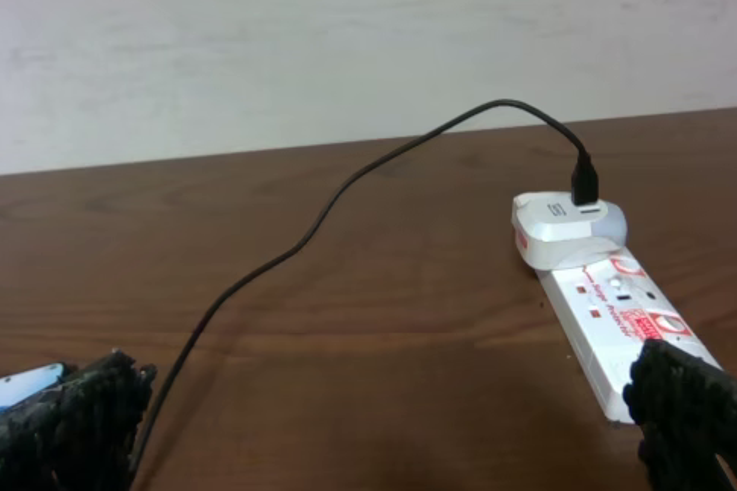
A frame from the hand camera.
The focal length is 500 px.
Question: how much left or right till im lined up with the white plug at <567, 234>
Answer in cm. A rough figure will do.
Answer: Right by 13 centimetres.

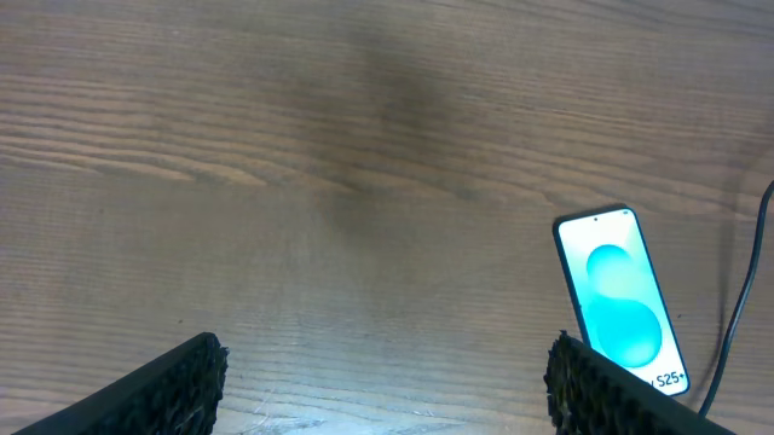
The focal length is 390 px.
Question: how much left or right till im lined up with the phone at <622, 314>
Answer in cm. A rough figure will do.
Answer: Right by 19 centimetres.

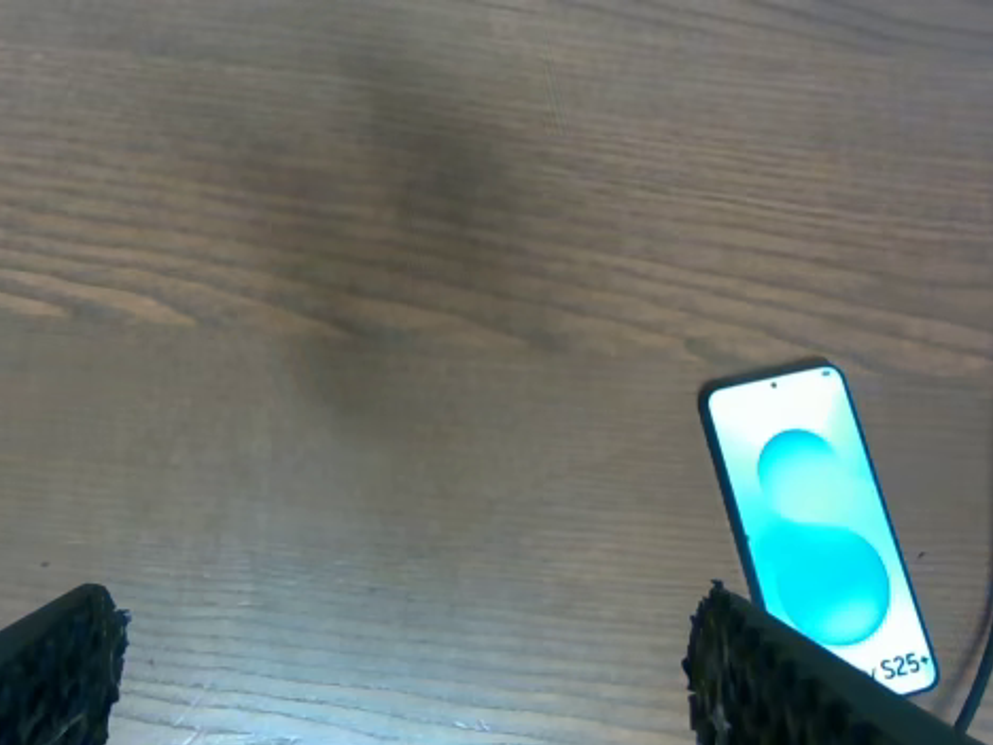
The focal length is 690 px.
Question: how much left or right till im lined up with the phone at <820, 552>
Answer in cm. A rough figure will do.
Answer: Right by 19 centimetres.

